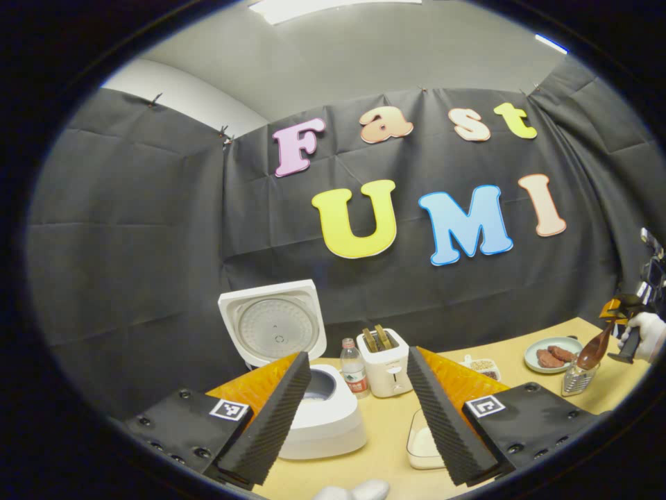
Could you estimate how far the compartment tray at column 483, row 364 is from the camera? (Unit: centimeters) 50.5cm
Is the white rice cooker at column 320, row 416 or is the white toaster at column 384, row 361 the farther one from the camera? the white toaster
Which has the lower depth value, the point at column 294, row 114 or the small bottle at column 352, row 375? the small bottle at column 352, row 375
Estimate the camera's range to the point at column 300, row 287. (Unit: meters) 0.555m
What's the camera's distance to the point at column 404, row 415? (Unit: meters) 0.417m
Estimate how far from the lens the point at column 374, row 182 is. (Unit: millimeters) 906mm
